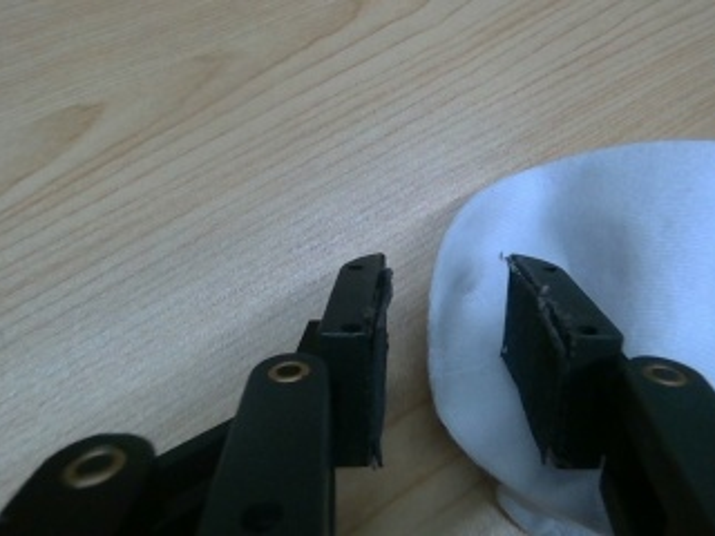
Seen from the camera, which is farther off, the spot at (10,487) or the spot at (559,365)? Answer: spot at (10,487)
How far from the camera would you say the spot at (385,246) is (inches)? No need to be exact. Leave out the unit. Answer: 5
Answer this for the image: the spot at (365,199) closer to the camera than the spot at (488,302)? Reply YES or NO. Answer: NO
farther from camera: the spot at (106,445) or the spot at (7,208)? Answer: spot at (7,208)
